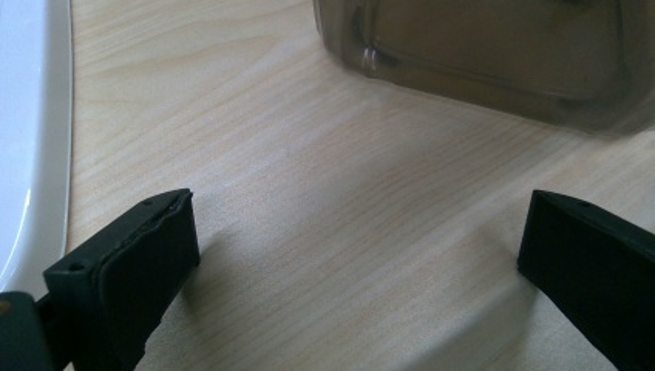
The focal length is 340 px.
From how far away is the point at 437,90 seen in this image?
0.126 meters

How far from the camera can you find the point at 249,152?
0.379 ft

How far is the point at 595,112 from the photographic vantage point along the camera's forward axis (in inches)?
4.76

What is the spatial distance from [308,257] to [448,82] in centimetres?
8.4

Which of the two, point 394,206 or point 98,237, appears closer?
point 98,237

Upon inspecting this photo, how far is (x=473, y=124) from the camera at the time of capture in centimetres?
12.0

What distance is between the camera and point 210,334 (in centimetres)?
9.1

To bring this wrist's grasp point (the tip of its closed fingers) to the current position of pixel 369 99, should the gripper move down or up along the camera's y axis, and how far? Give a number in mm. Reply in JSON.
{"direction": "up", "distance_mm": 39}

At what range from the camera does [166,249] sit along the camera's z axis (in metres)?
0.073

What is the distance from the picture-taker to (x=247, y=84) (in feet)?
0.421

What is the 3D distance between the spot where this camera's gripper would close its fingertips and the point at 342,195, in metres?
0.008

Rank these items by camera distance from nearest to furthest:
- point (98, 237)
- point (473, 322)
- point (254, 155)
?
point (98, 237) < point (473, 322) < point (254, 155)

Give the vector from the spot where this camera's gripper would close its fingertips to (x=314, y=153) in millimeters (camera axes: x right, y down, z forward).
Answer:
(-14, -18, 2)

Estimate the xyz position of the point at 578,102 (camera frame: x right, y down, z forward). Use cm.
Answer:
(9.3, -3.1, 12.3)

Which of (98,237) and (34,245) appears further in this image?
(34,245)

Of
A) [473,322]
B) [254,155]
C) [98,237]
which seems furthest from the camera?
[254,155]

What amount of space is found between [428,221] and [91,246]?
86 millimetres

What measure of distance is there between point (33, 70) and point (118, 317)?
0.127 metres

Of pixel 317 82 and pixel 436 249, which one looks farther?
pixel 317 82

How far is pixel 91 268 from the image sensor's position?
0.183 ft

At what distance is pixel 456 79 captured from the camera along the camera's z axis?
0.128m

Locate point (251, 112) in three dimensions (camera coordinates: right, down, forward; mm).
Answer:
(-28, -27, 123)

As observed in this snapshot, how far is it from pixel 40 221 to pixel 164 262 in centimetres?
6.4

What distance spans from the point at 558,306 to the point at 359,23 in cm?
12.2

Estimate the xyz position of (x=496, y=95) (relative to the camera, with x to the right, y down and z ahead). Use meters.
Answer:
(0.063, -0.034, 0.125)

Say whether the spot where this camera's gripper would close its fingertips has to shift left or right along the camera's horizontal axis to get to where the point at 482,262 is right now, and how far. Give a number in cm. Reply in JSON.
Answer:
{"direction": "right", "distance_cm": 3.6}

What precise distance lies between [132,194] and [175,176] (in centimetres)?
1.5
